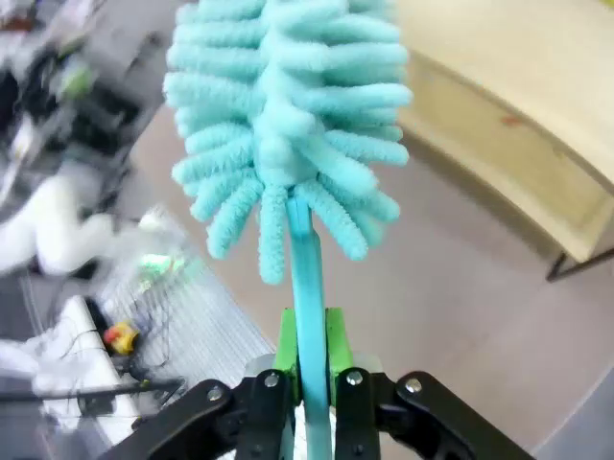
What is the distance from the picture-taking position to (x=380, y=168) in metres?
0.622

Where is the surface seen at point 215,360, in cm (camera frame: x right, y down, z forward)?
(-23.9, 32.4, 85.2)

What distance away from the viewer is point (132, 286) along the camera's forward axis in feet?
3.384

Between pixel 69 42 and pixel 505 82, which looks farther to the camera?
pixel 69 42

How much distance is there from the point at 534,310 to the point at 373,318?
0.904 feet

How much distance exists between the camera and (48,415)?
38.53 inches

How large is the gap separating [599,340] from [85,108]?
253.4 cm

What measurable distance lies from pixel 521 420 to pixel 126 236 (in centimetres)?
97.2

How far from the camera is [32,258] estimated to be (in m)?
0.687

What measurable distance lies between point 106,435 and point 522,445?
43.50 inches

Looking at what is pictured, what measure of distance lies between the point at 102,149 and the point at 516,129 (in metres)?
2.478

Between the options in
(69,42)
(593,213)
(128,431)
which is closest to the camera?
(593,213)

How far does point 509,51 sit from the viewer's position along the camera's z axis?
23.1cm

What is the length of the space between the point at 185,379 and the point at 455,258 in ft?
2.515

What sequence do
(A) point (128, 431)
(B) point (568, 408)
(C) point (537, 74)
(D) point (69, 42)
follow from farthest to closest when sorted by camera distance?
(D) point (69, 42), (A) point (128, 431), (B) point (568, 408), (C) point (537, 74)

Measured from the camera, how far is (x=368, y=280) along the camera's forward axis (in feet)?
1.942

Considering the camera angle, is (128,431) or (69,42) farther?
(69,42)

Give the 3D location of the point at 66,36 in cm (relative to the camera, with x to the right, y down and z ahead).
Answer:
(-164.1, -137.3, 167.9)

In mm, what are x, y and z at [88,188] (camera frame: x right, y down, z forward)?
(-1594, -359, 2184)

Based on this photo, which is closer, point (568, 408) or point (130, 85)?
point (568, 408)

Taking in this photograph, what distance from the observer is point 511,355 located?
467 mm

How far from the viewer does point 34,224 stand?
0.656m

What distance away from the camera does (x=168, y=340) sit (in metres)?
0.928
